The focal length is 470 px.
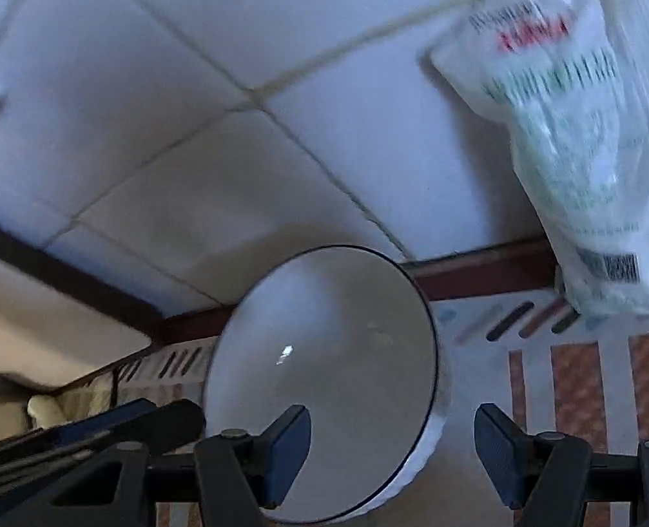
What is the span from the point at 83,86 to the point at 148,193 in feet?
0.198

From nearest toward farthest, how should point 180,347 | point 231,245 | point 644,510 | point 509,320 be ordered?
point 644,510, point 509,320, point 231,245, point 180,347

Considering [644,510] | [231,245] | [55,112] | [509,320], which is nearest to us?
[644,510]

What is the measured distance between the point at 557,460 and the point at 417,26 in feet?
0.366

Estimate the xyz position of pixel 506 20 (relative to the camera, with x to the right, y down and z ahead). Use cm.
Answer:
(4.4, -6.3, 10.5)

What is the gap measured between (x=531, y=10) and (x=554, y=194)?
0.173ft

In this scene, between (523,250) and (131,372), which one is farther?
(131,372)

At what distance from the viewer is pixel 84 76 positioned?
0.132m

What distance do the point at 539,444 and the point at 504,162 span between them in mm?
109

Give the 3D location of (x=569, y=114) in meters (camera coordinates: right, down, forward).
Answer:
(0.063, -0.041, 0.112)

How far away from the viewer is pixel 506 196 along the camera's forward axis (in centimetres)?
18.4

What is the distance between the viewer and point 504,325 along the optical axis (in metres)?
0.201

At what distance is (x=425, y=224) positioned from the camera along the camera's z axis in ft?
0.677

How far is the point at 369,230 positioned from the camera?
213 mm

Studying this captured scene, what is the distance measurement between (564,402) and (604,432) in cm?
2.2

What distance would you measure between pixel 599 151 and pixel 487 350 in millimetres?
112

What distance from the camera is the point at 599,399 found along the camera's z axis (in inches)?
6.43

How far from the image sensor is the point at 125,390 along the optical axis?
0.358 metres

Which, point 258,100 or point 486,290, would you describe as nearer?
point 258,100

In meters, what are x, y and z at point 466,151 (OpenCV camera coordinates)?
(0.049, -0.040, 0.162)

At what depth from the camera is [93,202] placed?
0.623 feet

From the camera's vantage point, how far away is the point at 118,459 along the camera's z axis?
8.2 cm

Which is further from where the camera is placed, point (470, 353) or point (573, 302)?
point (470, 353)
